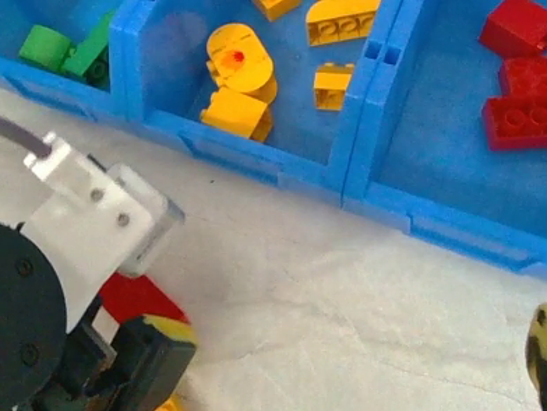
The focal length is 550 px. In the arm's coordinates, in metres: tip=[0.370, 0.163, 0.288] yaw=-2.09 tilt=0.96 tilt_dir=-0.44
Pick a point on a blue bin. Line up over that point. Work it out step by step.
Blue bin: at (463, 215)
Where the gripper would land: (306, 400)
Offset right in the image: about 0.095 m
Offset up in the image: about 0.090 m
Image right, in the arm's axes = (cos(yaw), sin(yaw)) = (cos(-2.09), sin(-2.09)) = (-0.496, -0.868)
Image up, in the arm's axes = (-sin(yaw), cos(yaw)) = (0.868, -0.496)
Move = offset right * image right + offset up * image up = 0.095 * (-0.496, -0.868) + 0.090 * (0.868, -0.496) = (0.031, -0.127) m
Target = tip + move = (0.370, 0.163) + (0.031, -0.127) = (0.401, 0.036) m
Length of the move = sqrt(0.031^2 + (-0.127)^2) = 0.131 m
Lined up already (within 0.02 m)? 0.131 >= 0.02, so no
